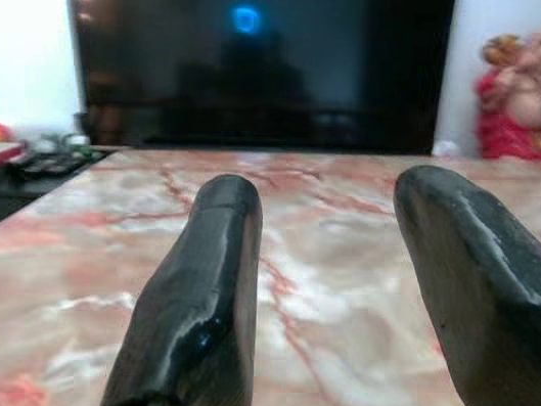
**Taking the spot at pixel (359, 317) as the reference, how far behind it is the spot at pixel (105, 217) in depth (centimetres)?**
18.7cm

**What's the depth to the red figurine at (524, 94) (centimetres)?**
115.6cm

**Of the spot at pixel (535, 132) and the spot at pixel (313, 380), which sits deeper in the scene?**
The spot at pixel (535, 132)

